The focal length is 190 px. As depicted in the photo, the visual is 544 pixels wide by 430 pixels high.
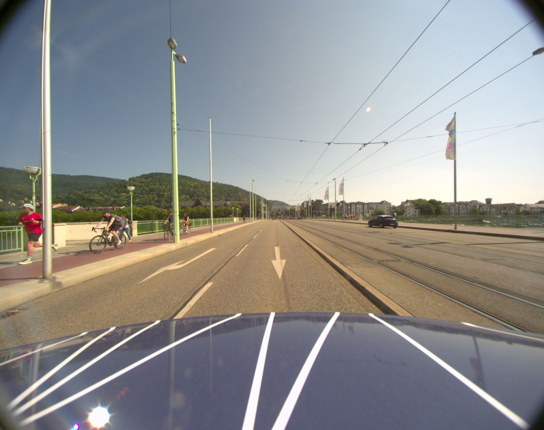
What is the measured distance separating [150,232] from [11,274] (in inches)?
410

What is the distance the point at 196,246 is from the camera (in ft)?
36.7

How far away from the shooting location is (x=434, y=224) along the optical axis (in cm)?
2274

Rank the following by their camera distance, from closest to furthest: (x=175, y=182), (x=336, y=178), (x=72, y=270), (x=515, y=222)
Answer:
(x=72, y=270)
(x=175, y=182)
(x=515, y=222)
(x=336, y=178)

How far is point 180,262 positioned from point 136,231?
8877 mm

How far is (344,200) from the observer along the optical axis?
42.6 metres

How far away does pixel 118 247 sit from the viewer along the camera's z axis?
8.09 m

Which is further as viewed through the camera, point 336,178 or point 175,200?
point 336,178

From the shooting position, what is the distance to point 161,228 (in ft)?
55.5

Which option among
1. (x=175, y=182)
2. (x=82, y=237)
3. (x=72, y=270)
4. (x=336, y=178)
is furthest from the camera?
(x=336, y=178)

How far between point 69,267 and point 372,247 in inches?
437

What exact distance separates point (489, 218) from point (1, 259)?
105ft

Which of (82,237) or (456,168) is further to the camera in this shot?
(456,168)

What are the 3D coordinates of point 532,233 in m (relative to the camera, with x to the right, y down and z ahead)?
(17.11, 1.08, 12.62)

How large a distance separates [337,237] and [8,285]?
43.0ft

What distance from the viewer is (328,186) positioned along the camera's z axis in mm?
54702

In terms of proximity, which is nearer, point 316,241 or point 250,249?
point 250,249

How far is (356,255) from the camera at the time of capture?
7.12m

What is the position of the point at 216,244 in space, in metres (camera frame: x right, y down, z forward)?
(-3.44, 1.67, 11.54)

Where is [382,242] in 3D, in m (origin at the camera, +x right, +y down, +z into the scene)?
(5.80, 1.33, 10.16)

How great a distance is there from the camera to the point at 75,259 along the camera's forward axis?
7011mm

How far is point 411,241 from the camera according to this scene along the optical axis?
10.1 metres

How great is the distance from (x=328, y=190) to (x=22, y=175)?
177 ft
